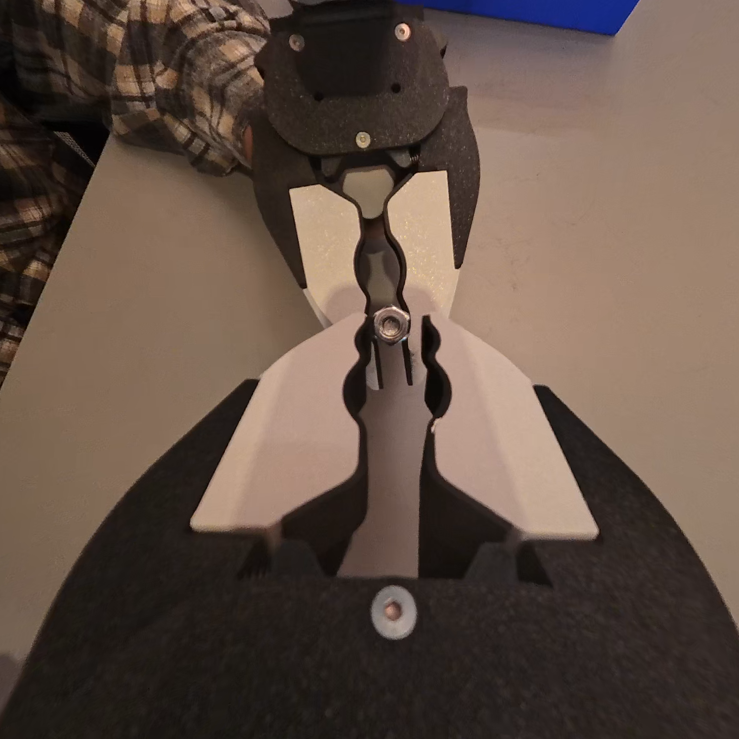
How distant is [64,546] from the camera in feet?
0.831

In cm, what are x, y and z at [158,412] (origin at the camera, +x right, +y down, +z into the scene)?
(-13.6, 2.7, 26.6)

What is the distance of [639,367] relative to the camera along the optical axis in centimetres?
25.6

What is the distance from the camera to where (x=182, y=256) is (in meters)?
0.286

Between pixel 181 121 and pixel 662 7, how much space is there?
43.0cm

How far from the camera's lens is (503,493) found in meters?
0.068

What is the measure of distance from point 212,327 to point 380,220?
0.479 feet

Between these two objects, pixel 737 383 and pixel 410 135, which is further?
pixel 737 383

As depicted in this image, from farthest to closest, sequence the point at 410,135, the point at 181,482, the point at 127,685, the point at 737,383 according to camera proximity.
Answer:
the point at 737,383, the point at 410,135, the point at 181,482, the point at 127,685

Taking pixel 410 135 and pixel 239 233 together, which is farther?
pixel 239 233

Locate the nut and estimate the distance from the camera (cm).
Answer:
(389, 328), 14.5 cm

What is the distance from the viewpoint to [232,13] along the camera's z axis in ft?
0.767

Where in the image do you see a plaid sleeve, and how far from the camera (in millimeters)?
(62, 61), 273 millimeters

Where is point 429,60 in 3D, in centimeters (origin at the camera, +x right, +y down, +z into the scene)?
(2.4, -12.3, 14.4)

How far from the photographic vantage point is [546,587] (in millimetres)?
56

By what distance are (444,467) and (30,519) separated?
294 mm

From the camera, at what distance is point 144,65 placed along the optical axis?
0.817 ft

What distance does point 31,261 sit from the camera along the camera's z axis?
0.320 m

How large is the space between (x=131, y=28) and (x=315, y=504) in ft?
1.052
